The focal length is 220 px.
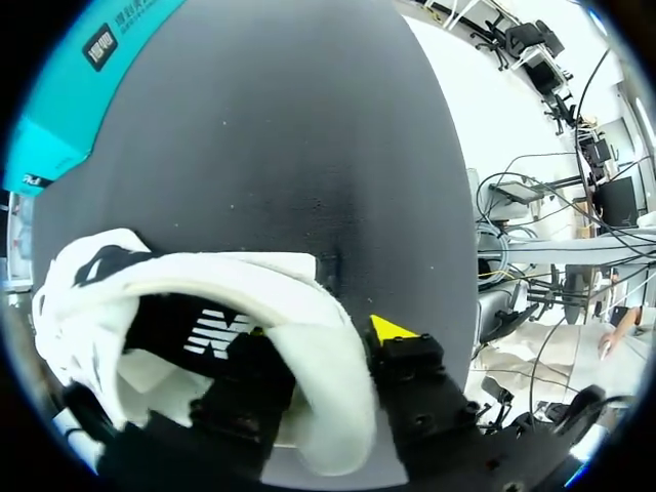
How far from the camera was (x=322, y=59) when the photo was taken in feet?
0.52

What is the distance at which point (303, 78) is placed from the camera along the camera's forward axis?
15.3cm

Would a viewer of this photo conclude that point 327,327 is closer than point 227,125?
Yes

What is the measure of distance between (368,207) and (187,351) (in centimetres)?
15.3

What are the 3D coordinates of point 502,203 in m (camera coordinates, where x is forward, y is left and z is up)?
(0.728, -0.733, 0.156)

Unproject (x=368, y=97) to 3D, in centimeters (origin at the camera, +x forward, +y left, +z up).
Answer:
(16.4, -3.0, 12.8)

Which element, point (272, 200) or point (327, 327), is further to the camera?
point (272, 200)

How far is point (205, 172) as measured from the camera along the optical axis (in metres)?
0.13

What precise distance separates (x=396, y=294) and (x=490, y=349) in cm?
139.8

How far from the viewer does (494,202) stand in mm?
712

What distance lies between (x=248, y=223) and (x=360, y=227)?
0.259ft

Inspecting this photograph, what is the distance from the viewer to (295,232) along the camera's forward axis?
0.15 m

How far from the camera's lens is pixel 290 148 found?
148 millimetres

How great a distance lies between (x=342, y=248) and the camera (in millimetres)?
152

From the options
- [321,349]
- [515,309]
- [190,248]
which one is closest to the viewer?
[321,349]

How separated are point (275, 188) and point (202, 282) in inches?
3.63

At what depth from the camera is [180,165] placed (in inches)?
5.11

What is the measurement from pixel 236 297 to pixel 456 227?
18.2 centimetres

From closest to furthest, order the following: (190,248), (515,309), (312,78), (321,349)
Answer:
(321,349) → (190,248) → (312,78) → (515,309)

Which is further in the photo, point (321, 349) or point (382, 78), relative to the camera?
point (382, 78)

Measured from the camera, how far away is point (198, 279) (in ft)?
0.22

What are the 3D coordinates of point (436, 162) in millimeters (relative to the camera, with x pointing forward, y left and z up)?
(173, -92, 70)

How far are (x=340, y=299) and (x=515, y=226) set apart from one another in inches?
47.20
